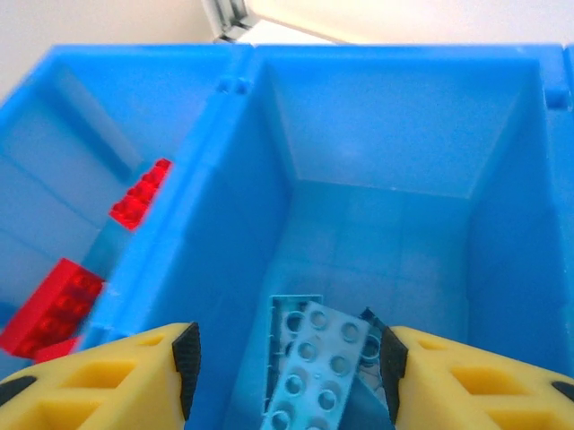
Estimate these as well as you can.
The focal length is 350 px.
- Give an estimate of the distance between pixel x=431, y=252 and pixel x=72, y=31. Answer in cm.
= 39.3
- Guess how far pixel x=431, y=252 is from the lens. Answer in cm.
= 22.8
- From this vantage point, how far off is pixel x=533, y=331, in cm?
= 12.2
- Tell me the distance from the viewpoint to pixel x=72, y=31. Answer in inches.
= 13.8
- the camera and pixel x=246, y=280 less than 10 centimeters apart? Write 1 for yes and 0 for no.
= 0
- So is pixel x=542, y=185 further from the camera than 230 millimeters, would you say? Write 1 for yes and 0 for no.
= 0
